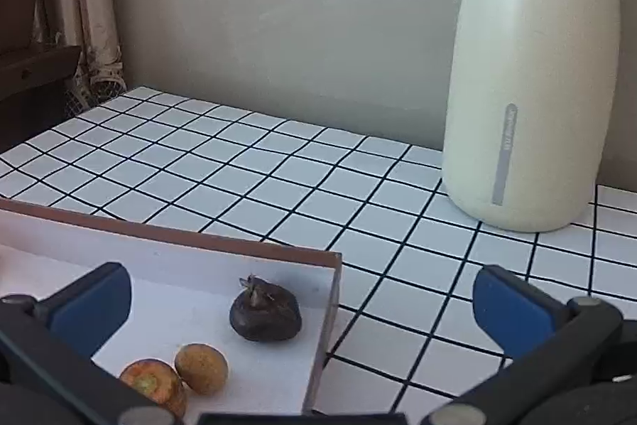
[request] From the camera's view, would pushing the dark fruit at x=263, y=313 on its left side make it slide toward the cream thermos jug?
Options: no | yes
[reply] yes
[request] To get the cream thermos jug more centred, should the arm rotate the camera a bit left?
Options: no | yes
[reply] no
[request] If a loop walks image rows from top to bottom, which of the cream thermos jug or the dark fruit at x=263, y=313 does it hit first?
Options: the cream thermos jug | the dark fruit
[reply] the cream thermos jug
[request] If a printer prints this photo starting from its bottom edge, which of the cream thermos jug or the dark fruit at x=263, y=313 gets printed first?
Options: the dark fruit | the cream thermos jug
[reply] the dark fruit
